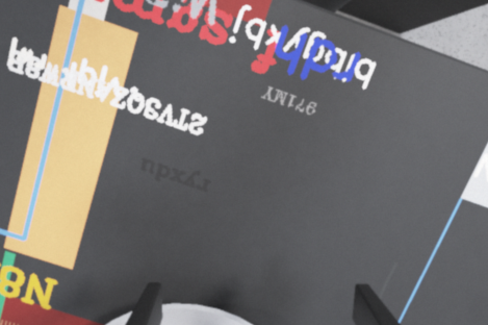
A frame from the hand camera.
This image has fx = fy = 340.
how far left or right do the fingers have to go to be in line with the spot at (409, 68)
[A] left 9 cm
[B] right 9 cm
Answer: [B]
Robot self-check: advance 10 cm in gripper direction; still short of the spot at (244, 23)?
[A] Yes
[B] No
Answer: [B]
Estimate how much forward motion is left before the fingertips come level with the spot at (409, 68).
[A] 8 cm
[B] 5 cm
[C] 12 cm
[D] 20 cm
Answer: [A]
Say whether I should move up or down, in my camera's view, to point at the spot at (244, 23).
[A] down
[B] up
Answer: [B]
